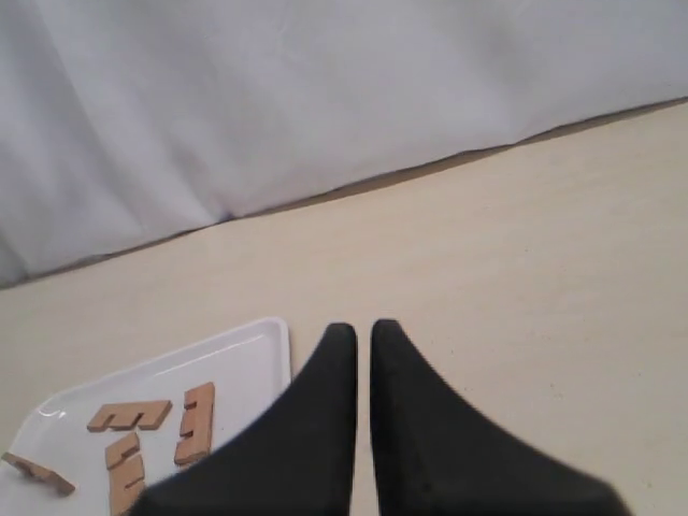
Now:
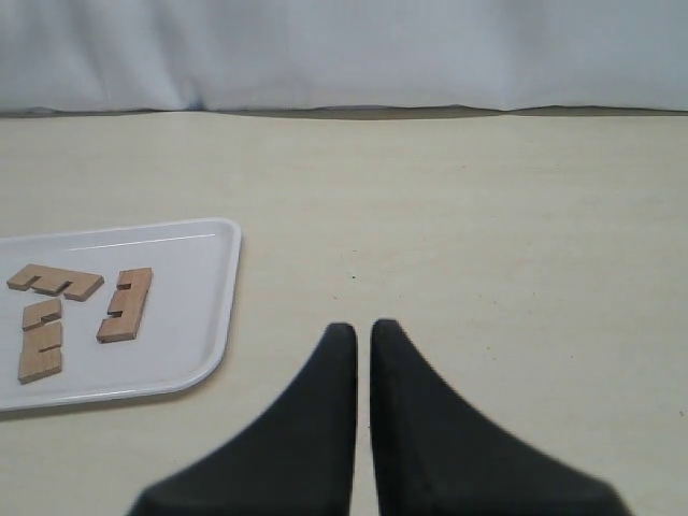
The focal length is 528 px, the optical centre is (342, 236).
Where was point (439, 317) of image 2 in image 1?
[494, 365]
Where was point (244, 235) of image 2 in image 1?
[291, 328]
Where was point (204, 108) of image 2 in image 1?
[233, 216]
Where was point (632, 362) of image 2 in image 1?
out of view
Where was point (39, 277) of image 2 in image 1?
[114, 415]
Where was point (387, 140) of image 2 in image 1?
[406, 201]
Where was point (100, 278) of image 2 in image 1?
[168, 403]
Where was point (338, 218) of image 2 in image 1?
[375, 289]
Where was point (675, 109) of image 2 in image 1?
[680, 97]
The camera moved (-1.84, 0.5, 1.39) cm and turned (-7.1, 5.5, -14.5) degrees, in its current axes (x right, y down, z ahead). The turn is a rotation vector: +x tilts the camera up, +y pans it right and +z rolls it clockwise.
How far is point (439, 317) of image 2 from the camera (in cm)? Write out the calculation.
Match in image 1: (494, 365)
Lens distortion: small
Corrected for the turn = (494, 365) rotated by (7.1, -5.5, 14.5) degrees = (411, 322)
Parallax in x = 411 - 439 = -28 px
Pixels from centre = 411 - 342 = 69 px
Depth = (focal length · move right - pixels from centre · move ahead) / parallax = (528 · (-1.84) - 69 · 1.39) / (-28) = (-971.52 - 95.91) / (-28) = -1067.43 / (-28) = 38.1 cm
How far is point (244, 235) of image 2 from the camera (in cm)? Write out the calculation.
Match in image 1: (291, 328)
Lens distortion: small
Corrected for the turn = (291, 328) rotated by (7.1, -5.5, 14.5) degrees = (227, 241)
Parallax in x = 227 - 244 = -17 px
Pixels from centre = 227 - 342 = -115 px
Depth = (focal length · move right - pixels from centre · move ahead) / parallax = (528 · (-1.84) - (-115) · 1.39) / (-17) = (-971.52 - (-159.85)) / (-17) = -811.67 / (-17) = 47.7 cm
